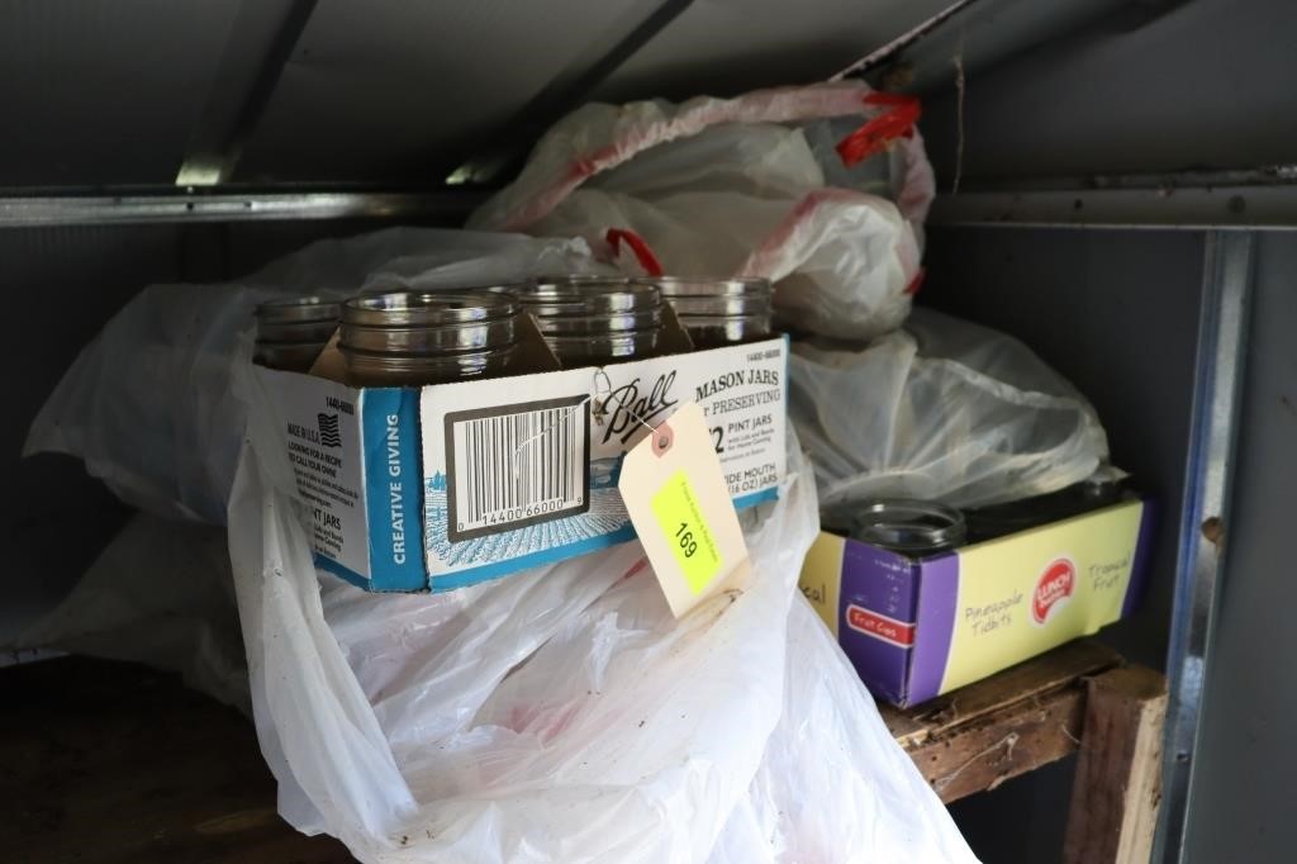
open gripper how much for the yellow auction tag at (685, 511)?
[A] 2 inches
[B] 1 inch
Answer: A
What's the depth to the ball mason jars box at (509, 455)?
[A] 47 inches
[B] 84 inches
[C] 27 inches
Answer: C
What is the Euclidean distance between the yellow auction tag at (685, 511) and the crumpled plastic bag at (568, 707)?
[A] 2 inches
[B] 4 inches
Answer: B
